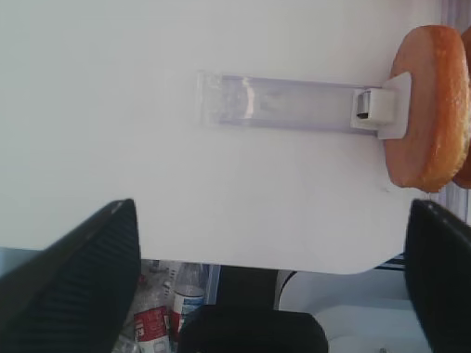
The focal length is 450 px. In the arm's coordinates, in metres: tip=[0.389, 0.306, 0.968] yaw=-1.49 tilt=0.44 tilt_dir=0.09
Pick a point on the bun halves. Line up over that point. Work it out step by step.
Bun halves: pixel (430, 119)
Going straight down, the gripper lands at: (268, 172)
Error right in the picture ≈ 0.080 m
Error up in the picture ≈ 0.032 m
Picture right, in the arm's axes = (cos(yaw), sin(yaw)) = (cos(-1.49), sin(-1.49)) = (0.081, -0.997)
Picture up, in the arm's axes = (-sin(yaw), cos(yaw)) = (0.997, 0.081)
Move = error right · picture right + error up · picture up = 0.080 · (0.081, -0.997) + 0.032 · (0.997, 0.081) = (0.038, -0.077) m
Goal = tip + move = (0.389, 0.306) + (0.038, -0.077) = (0.427, 0.229) m
Length of the move = √(0.038² + (-0.077)²) = 0.086 m
Lined up already (within 0.02 m)? 0.086 ≥ 0.02, so no
